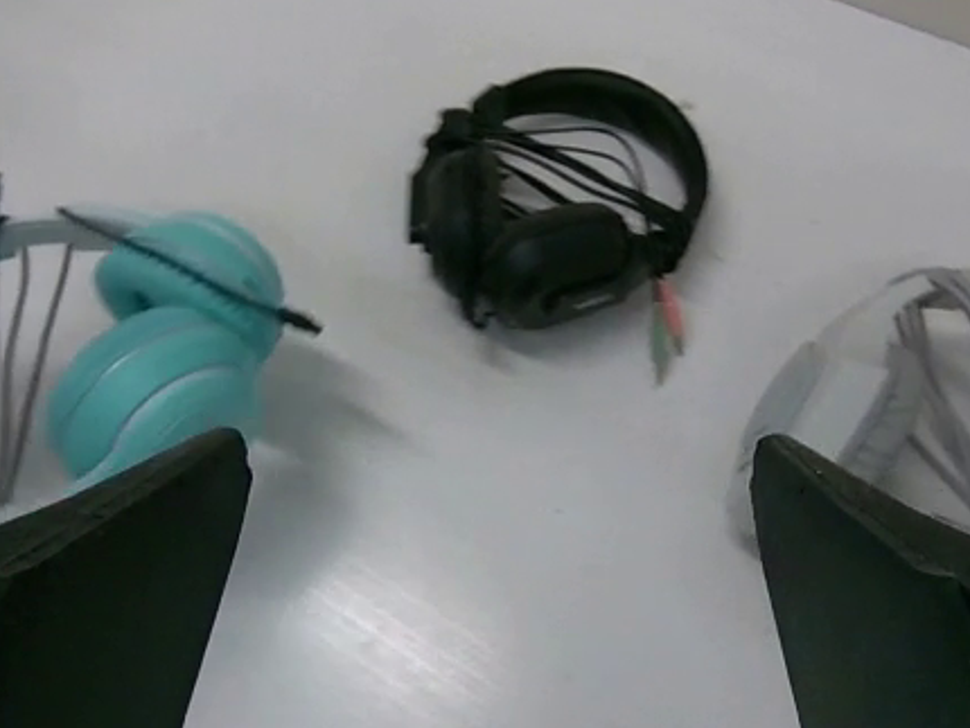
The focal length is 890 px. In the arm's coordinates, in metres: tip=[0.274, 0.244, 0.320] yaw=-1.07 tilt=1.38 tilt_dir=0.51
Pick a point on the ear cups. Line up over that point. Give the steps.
Ear cups: pixel (161, 357)
Going straight down, the gripper lands at: (543, 697)
Error right in the image ≈ -0.146 m
Error up in the image ≈ 0.106 m
Image right, in the arm's axes = (cos(yaw), sin(yaw)) = (cos(-1.07), sin(-1.07)) = (0.480, -0.877)
Image up, in the arm's axes = (-sin(yaw), cos(yaw)) = (0.877, 0.480)
Move = error right × image right + error up × image up = -0.146 × (0.480, -0.877) + 0.106 × (0.877, 0.480) = (0.023, 0.179) m
Target = tip + move = (0.274, 0.244) + (0.023, 0.179) = (0.297, 0.423) m
Distance to move = √(0.023² + 0.179²) = 0.180 m
Lined up to begin with (within 0.02 m)? 0.180 ≥ 0.02, so no
